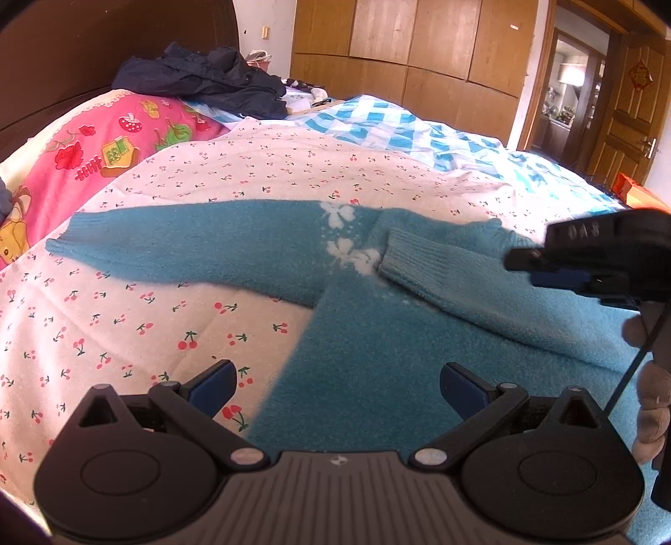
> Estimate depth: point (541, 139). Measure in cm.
The camera sees point (541, 139) at a depth of 388.3 centimetres.
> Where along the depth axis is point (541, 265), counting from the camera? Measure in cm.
Measured from the camera, point (541, 265) is 16.6 centimetres away.
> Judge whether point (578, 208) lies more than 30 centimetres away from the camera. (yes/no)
yes
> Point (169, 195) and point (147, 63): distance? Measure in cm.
In the real scene, point (169, 195) and point (147, 63) are separated by 44.8 centimetres, point to point.
